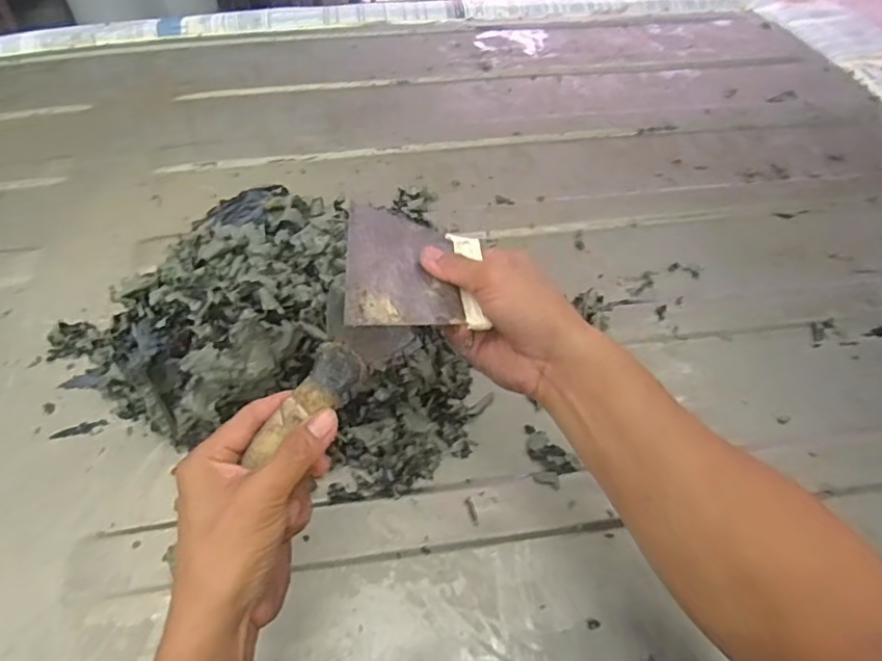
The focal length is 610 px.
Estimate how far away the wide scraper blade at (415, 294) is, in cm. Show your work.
Edge pixels: (345, 258), (482, 258)
Real size ≈ 9.4 cm
Size in pixels = 482 − 345 = 137 px
Distance = focal length × real size ÷ size in pixels = 610 × 9.4 ÷ 137 = 41.9 cm
